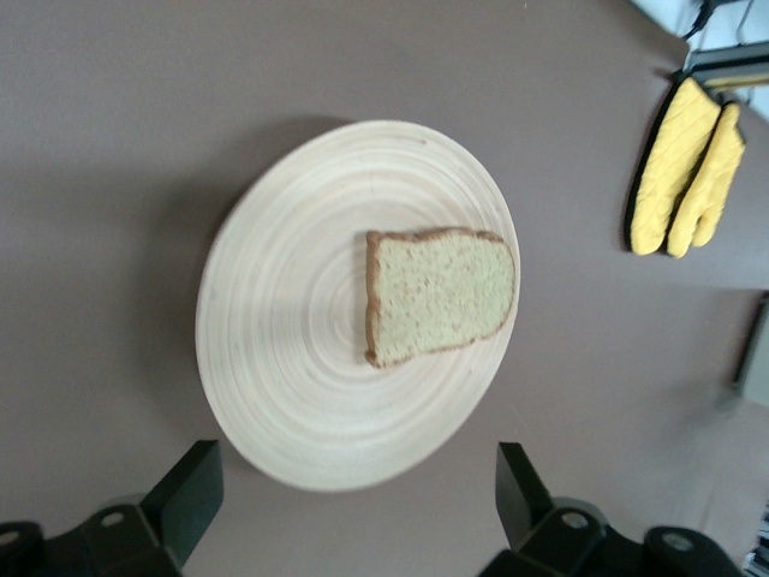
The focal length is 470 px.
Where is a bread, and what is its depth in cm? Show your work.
Pixel: (439, 285)
Edge pixels: (440, 230), (440, 350)
Size in pixels = 350 - 230 = 120 px
Actual size ~ 11.0 cm
Distance from the camera = focal length * actual size / size in pixels = 470 * 11.0 / 120 = 43.1 cm
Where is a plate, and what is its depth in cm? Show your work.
Pixel: (327, 421)
Edge pixels: (227, 435), (488, 174)
Size in pixels = sqrt((488 - 227)**2 + (435 - 174)**2) = 369 px
Actual size ~ 29.4 cm
Distance from the camera = focal length * actual size / size in pixels = 470 * 29.4 / 369 = 37.4 cm
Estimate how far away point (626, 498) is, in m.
0.836
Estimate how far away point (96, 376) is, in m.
0.302
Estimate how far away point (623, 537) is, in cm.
10.5
